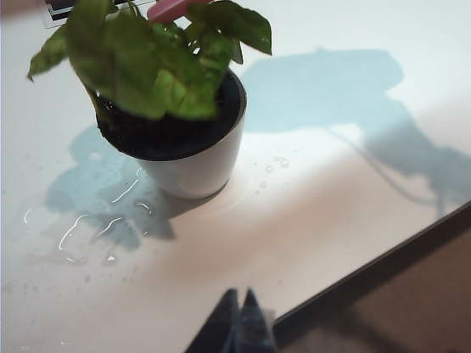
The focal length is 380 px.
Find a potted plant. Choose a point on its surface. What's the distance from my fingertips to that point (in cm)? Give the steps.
Where the fingertips would meet: pixel (241, 304), depth ≈ 9.5 cm
Potted plant: pixel (165, 93), depth ≈ 25.3 cm
Ahead = object depth - fingertip depth = 25.3 - 9.5 = 15.8 cm
Right of the fingertips ≈ -6.5 cm
Down from the fingertips ≈ -7.5 cm
Total distance = sqrt(ahead^2 + right^2 + down^2) = sqrt(15.8^2 + (-6.5)^2 + (-7.5)^2) = 18.7 cm
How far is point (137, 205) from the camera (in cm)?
44.8
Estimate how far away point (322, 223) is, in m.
0.449
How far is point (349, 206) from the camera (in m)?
0.465
